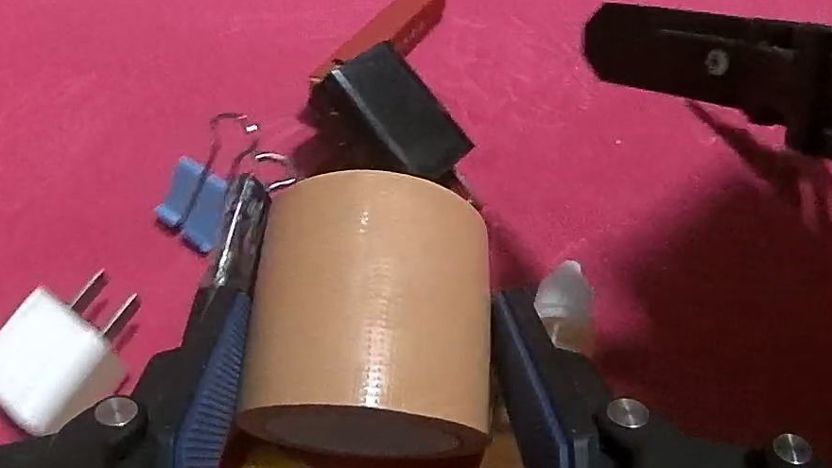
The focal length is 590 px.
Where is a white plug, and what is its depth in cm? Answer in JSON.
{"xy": [46, 366], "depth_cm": 11.1}
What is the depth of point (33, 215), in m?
0.17
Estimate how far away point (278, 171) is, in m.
0.18
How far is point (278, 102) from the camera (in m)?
0.20
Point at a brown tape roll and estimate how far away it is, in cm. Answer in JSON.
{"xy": [367, 354], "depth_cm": 9.2}
